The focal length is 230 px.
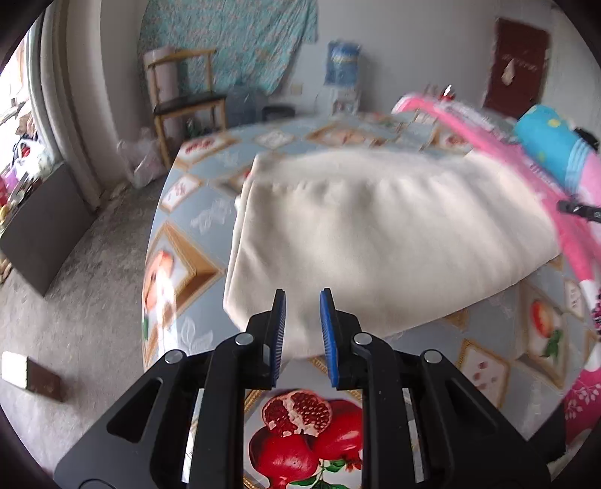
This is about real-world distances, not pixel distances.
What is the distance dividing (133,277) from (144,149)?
784mm

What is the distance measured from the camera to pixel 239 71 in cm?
136.4

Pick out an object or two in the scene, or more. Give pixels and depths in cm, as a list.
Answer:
- folded cream garment (375, 233): 19.3 cm

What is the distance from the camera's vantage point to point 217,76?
1336 millimetres

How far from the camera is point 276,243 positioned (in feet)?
0.60

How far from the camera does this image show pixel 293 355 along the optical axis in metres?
0.13

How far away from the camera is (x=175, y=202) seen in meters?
0.27

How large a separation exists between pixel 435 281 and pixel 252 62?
187.1 centimetres

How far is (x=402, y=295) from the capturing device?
6.09 inches

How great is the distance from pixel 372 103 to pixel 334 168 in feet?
6.61

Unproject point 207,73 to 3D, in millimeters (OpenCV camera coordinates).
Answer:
(-586, -1027, 1073)

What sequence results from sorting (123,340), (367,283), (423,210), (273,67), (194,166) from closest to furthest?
(367,283), (423,210), (194,166), (123,340), (273,67)

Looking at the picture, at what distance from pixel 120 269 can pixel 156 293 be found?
799mm

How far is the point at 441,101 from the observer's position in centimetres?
74.1

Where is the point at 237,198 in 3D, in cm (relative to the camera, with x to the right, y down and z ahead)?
(-7.4, -4.7, 25.6)

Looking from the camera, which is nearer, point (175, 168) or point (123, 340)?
point (175, 168)

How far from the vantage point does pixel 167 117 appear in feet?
2.92
